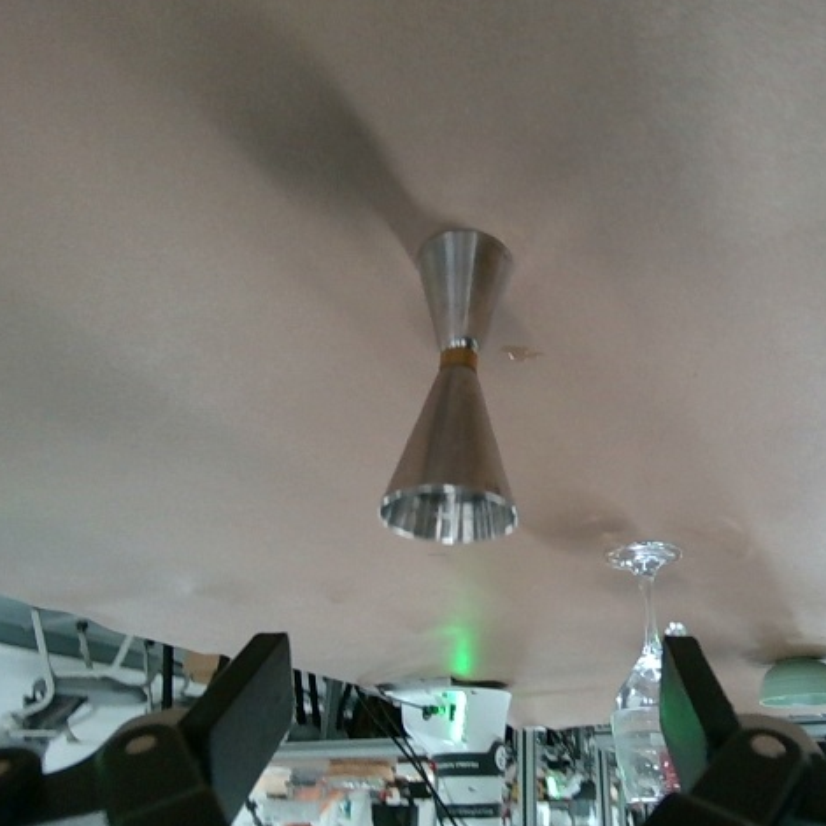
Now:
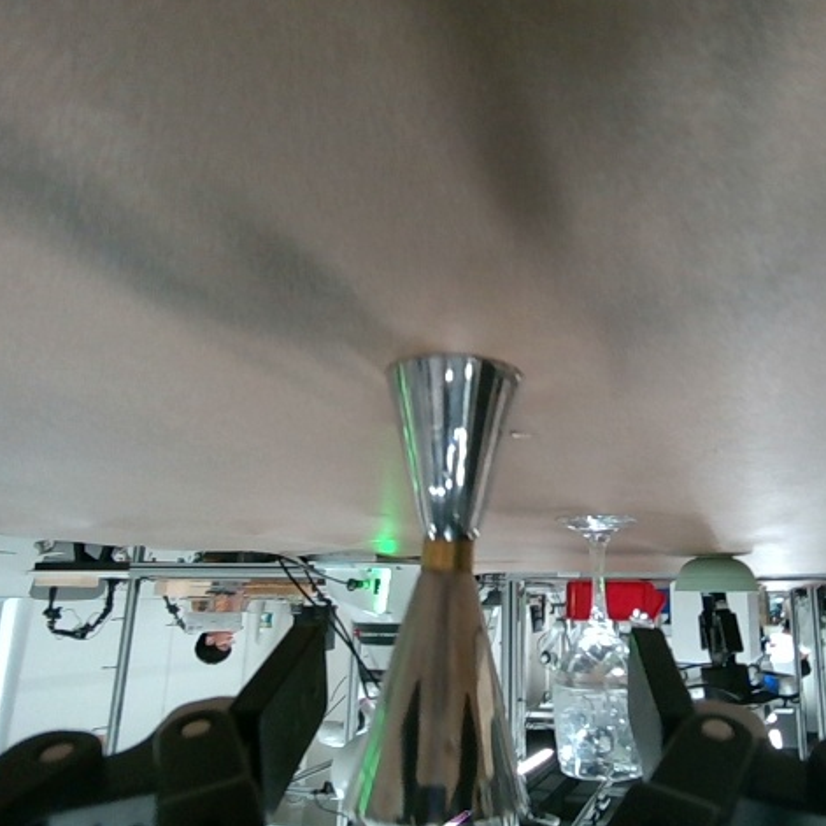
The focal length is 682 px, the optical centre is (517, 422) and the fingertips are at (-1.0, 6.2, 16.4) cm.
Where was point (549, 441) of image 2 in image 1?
[558, 369]
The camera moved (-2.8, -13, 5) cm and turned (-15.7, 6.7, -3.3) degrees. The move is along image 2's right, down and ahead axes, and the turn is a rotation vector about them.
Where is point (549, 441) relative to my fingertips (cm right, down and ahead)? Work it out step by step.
Match in image 1: (558, 369)
Lens distortion: small
Corrected for the turn = (558, 369) rotated by (15.7, -6.7, 3.3) degrees = (487, 172)
Shift in y = 172 - 441 = -269 px
Pixels from centre = 172 - 422 = -250 px
Depth = (focal length × move down - pixels from centre × move ahead) / shift = (682 × (-13) - (-250) × 5) / (-269) = (-8866 - (-1250)) / (-269) = -7616 / (-269) = 28.3 cm
Right of the camera = (x - centre x) × depth / focal length = (549 - 517) × 28.3 / 682 = 1.3 cm
Down from the camera = (y - centre y) × depth / focal length = (441 - 422) × 28.3 / 682 = 0.8 cm
From the fingertips = (right, down, depth) - fingertips = (1.3, 0.8, 28.3) - (-1.0, 6.2, 16.4) = (2.3, -5.4, 11.9) cm
Between the fingers? no
